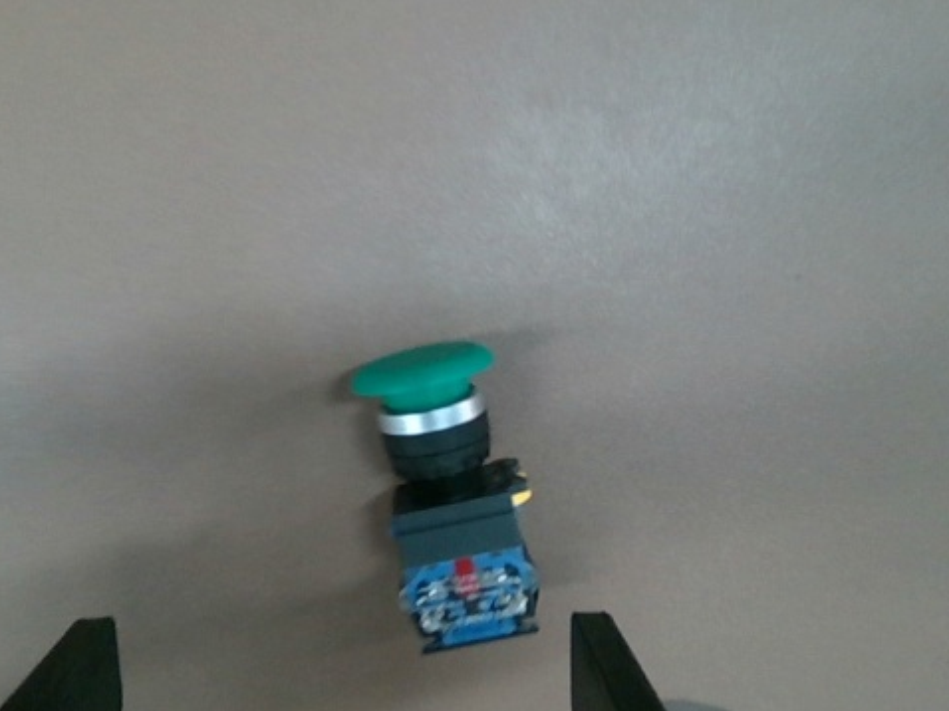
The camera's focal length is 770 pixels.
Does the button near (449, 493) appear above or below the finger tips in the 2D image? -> above
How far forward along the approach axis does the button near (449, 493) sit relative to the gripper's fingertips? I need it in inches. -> 1.4
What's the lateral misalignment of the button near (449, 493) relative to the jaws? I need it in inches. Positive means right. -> 1.0
